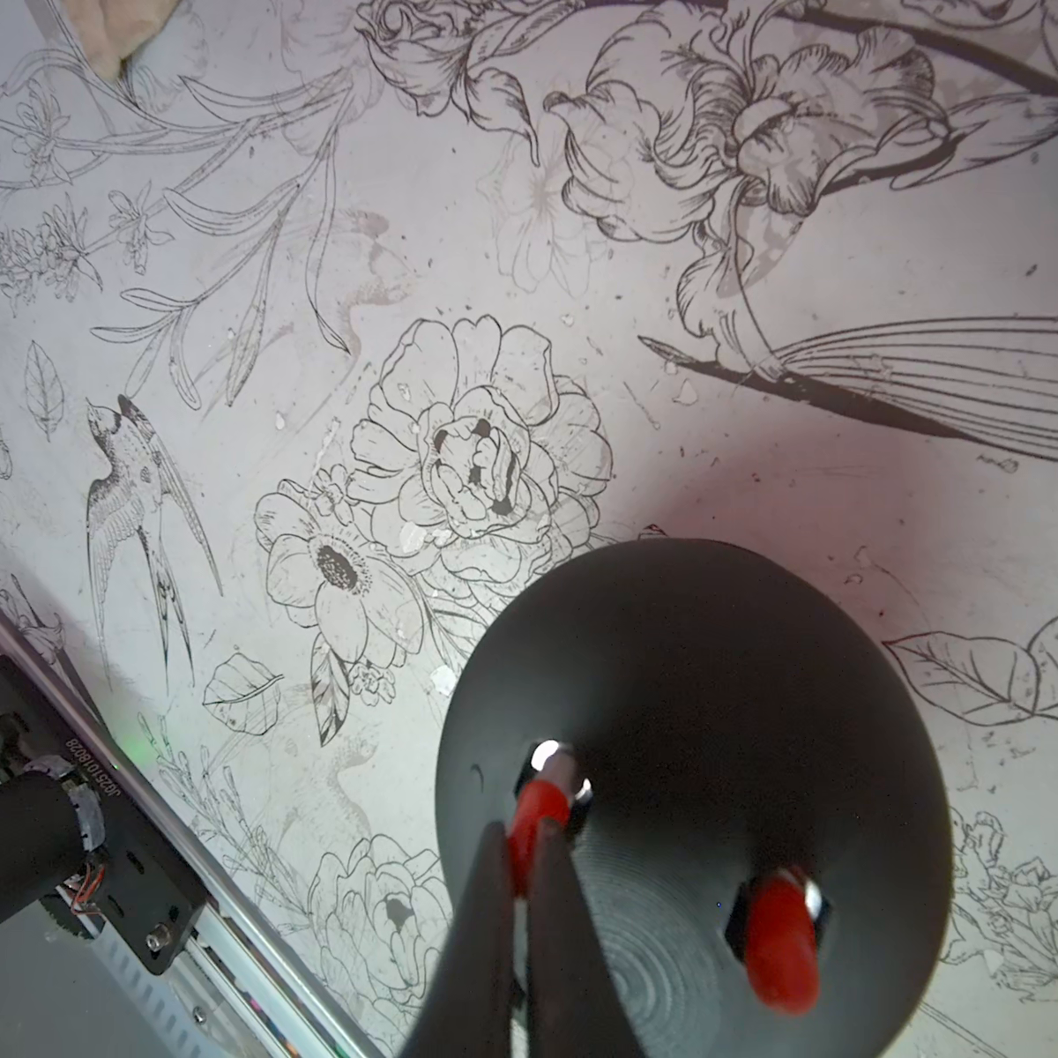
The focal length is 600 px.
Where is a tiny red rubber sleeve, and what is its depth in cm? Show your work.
Pixel: (782, 967)
Opposite edges: (745, 947), (816, 942)
Size in the image = √((816 − 745)² + (947 − 942)²) = 71 px
True size ≈ 1.0 cm
Depth = focal length × true size / size in the image = 600 × 1.0 / 71 = 8.5 cm
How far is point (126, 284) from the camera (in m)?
0.288
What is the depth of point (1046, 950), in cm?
17.9
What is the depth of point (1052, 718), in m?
0.170
